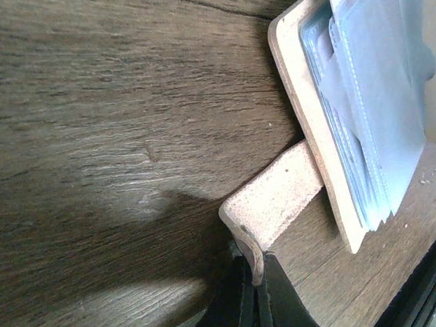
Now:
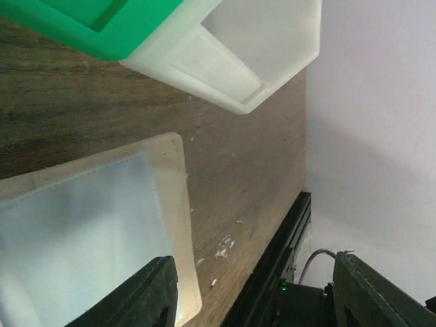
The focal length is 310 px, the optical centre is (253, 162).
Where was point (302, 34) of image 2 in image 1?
out of view
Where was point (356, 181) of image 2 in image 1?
out of view
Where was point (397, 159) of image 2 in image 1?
out of view
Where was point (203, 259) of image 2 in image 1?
out of view
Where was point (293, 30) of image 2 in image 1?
out of view
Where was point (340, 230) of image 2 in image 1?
out of view
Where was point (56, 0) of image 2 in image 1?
out of view
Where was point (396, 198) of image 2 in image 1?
out of view
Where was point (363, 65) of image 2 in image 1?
out of view
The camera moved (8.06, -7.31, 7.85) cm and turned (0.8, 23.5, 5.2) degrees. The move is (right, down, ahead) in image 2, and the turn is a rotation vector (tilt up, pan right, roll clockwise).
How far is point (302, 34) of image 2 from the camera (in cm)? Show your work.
In image 1: out of view, so can't triangulate
Depth ≈ 20.0 cm
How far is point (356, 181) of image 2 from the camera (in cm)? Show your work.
In image 1: out of view, so can't triangulate
Depth ≈ 63.9 cm
